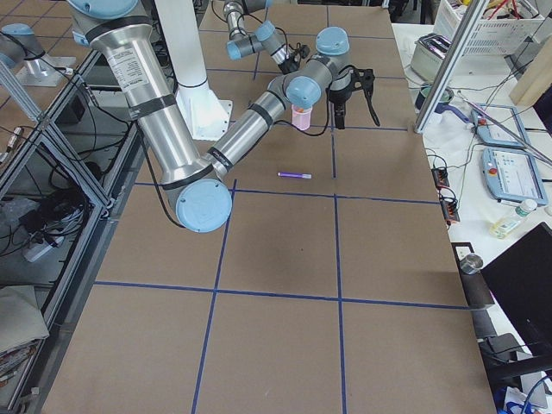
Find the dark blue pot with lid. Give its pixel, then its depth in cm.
(443, 105), 160.6 cm
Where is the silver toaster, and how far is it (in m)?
(430, 50), 1.745 m
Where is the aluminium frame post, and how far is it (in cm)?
(452, 64), 115.7 cm
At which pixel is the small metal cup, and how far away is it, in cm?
(471, 264), 108.9 cm
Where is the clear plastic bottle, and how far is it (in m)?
(499, 229), 1.223 m
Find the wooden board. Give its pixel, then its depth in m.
(537, 76), 1.589 m
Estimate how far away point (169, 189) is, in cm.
64.9
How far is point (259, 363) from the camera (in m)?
0.904
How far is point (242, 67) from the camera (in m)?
1.731
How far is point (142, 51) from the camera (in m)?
0.574
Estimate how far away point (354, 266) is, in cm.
107.0
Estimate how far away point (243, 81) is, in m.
1.660
